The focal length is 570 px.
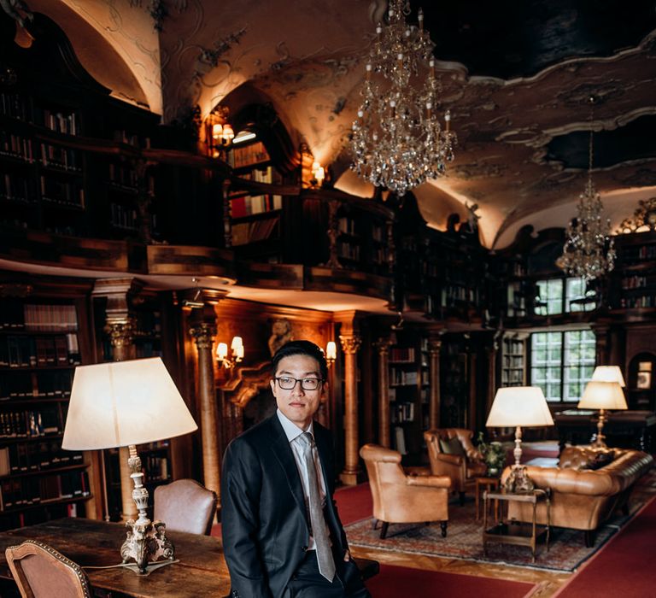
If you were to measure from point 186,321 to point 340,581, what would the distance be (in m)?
4.69

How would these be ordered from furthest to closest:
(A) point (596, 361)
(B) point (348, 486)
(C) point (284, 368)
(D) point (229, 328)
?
(A) point (596, 361), (B) point (348, 486), (D) point (229, 328), (C) point (284, 368)

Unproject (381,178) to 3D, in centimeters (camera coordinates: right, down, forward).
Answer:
(45, -103, 483)

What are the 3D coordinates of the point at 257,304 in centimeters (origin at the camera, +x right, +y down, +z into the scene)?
(-94, 7, 762)

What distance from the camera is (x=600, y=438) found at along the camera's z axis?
7223mm

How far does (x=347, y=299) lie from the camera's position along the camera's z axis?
24.2 feet

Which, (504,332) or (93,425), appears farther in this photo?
(504,332)

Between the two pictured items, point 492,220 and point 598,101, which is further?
point 492,220

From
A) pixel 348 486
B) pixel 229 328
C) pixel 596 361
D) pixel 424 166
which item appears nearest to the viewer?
pixel 424 166

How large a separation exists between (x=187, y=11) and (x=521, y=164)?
7.03 m

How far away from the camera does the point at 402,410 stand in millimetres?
10508

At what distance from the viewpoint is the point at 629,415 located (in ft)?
32.9

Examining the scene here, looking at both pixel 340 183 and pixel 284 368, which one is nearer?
pixel 284 368

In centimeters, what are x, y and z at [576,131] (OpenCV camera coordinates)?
(399, -268, 912)

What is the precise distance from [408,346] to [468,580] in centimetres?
667

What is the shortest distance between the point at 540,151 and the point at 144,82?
6872 mm

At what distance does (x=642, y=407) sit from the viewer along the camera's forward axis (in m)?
12.1

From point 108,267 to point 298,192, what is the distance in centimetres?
265

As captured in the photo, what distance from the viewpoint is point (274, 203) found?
7758 millimetres

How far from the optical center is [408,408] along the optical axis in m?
10.7

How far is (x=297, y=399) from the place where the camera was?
2.04 m

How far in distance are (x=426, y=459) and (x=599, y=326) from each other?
5009 mm

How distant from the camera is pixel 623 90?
762 centimetres
